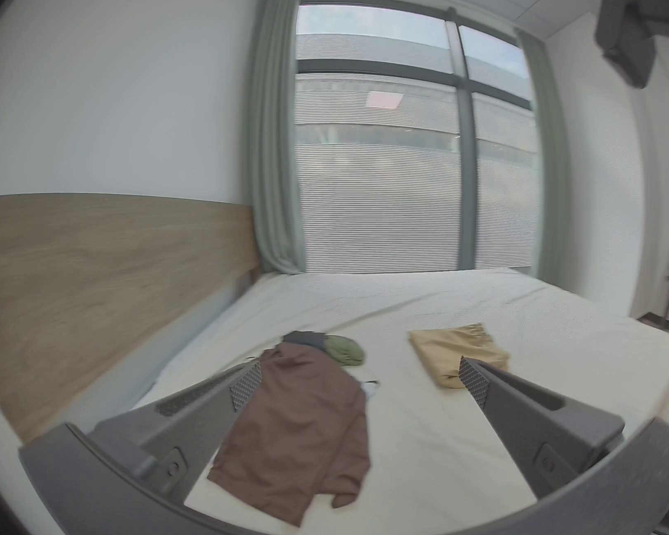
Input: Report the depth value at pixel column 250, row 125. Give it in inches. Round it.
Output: ~47 inches
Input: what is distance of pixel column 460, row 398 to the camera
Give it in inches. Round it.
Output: ~16 inches
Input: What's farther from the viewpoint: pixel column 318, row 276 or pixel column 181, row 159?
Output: pixel column 318, row 276
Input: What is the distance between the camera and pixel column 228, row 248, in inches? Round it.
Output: ~40 inches
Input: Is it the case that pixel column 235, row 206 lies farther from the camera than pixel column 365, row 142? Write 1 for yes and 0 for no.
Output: 0
